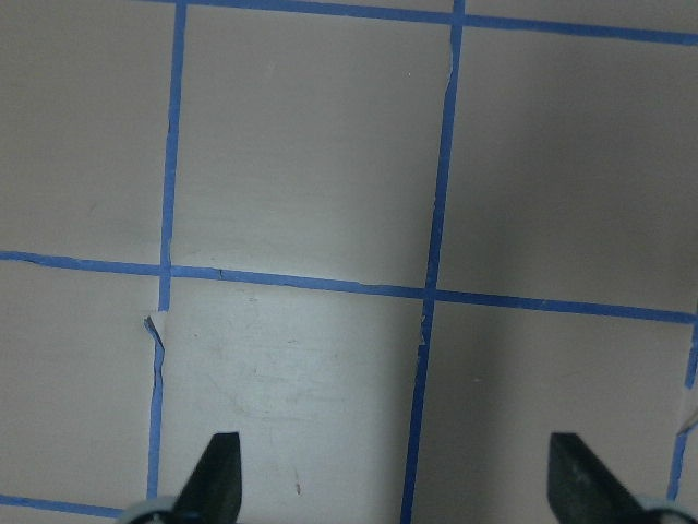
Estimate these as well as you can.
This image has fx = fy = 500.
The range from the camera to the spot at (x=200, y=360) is 468 mm.
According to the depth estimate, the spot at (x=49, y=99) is 451 mm from the camera.
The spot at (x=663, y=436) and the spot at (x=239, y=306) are 406 mm apart.
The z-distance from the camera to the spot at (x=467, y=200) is 446 mm.
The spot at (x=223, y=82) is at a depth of 444 mm.
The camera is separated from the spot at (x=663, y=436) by 460 mm.
